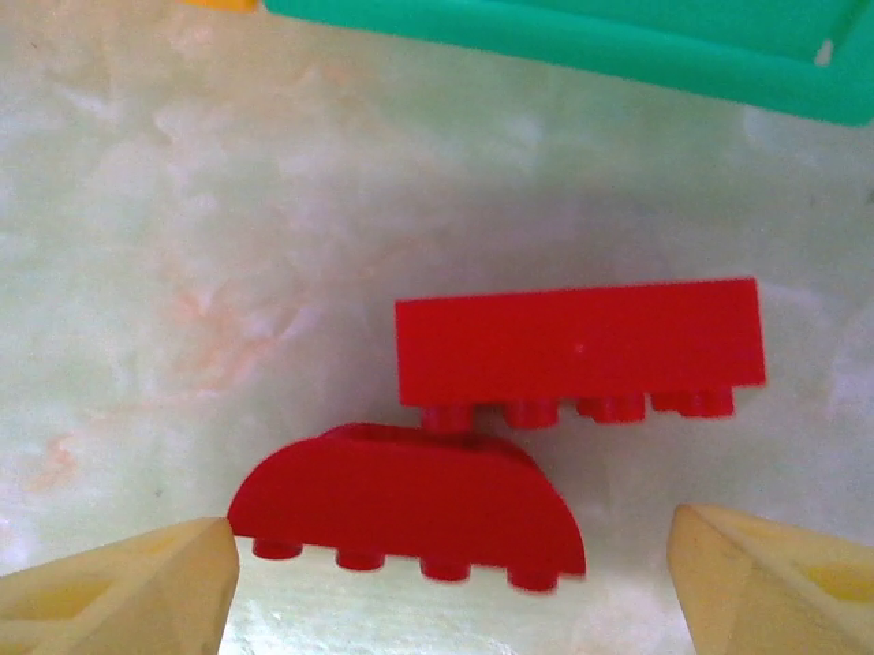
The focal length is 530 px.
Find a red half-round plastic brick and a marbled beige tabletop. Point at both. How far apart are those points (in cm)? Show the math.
Red half-round plastic brick: at (403, 498), depth: about 9.1 cm
Marbled beige tabletop: at (165, 246), depth: about 13.2 cm
Difference in the image plane: about 7.9 cm
Depth difference = 13.2 - 9.1 = 4.1 cm
Straight-line distance = sqrt(difference in the image plane^2 + depth difference^2) = sqrt(7.9^2 + 4.1^2) = 8.9 cm
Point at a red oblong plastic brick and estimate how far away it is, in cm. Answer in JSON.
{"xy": [581, 343], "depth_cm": 9.3}
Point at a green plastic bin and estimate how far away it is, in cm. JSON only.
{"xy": [615, 41], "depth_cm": 9.6}
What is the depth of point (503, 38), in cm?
10.0
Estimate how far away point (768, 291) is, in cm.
12.1
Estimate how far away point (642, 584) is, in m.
0.118
